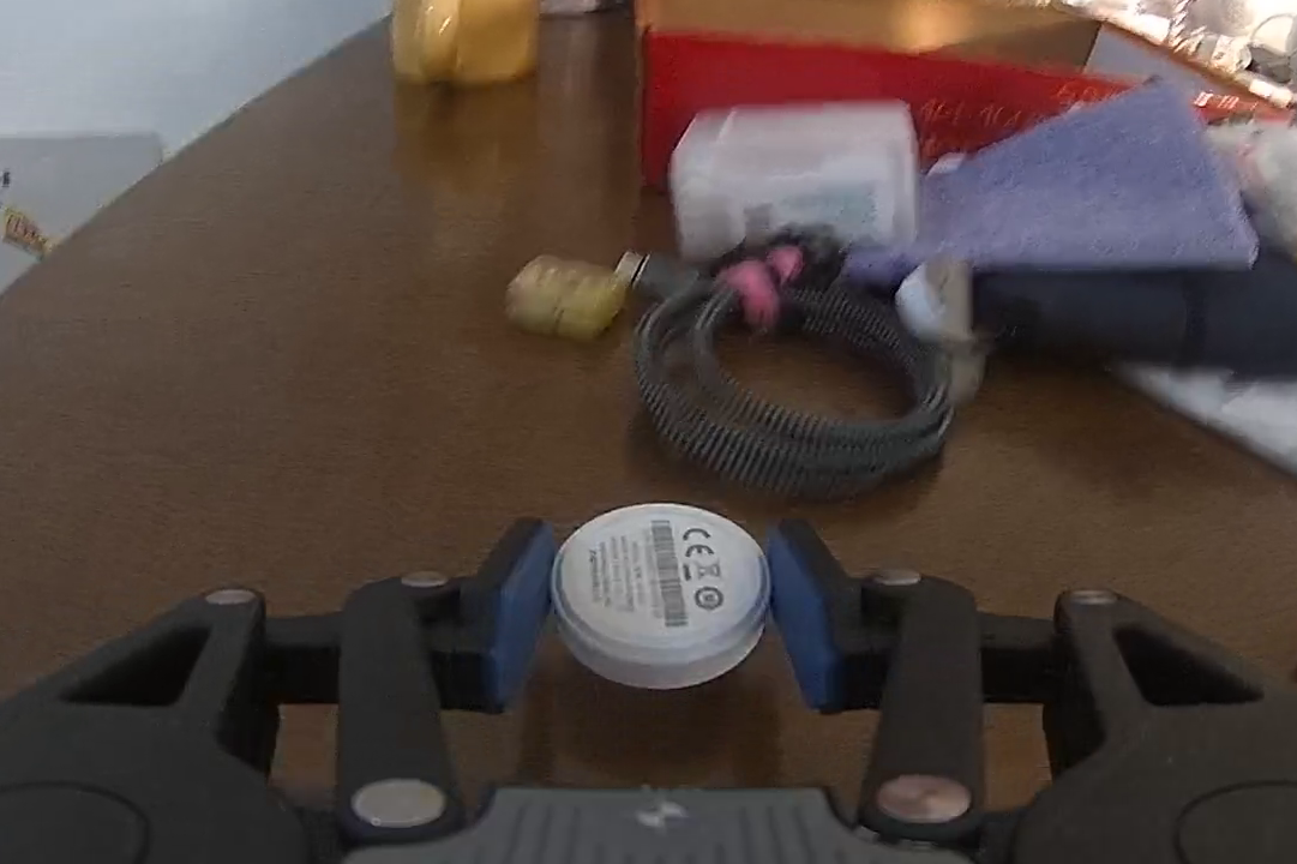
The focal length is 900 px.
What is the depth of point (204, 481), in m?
0.204
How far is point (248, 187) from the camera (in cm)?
37.5
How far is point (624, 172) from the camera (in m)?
0.404
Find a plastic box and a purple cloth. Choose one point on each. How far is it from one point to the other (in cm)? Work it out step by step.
Plastic box: pixel (839, 167), depth ~ 29.5 cm
Purple cloth: pixel (1120, 183), depth ~ 28.3 cm
Difference in the image plane ~ 10.1 cm
Depth difference = 29.5 - 28.3 = 1.2 cm
Distance = sqrt(difference in the image plane**2 + depth difference**2) = sqrt(10.1**2 + 1.2**2) = 10.2 cm
